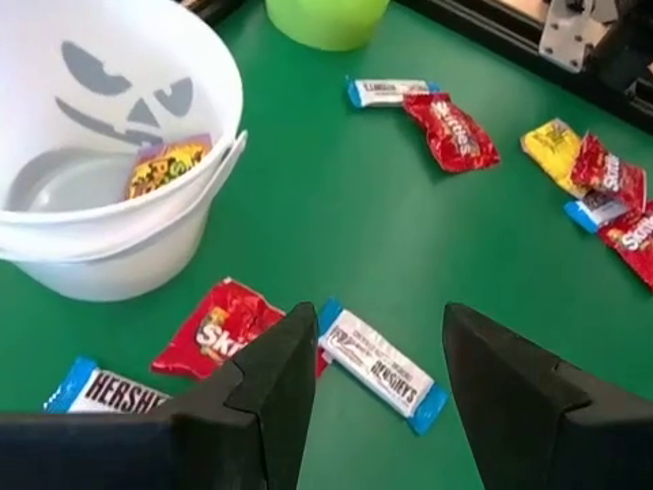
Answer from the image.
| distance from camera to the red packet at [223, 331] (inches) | 10 |
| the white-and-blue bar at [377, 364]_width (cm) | 3 |
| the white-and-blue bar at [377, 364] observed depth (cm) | 27 |
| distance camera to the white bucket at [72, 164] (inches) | 11 |
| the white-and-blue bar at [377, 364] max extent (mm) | 93 |
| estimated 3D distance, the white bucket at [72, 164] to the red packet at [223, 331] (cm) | 15 |
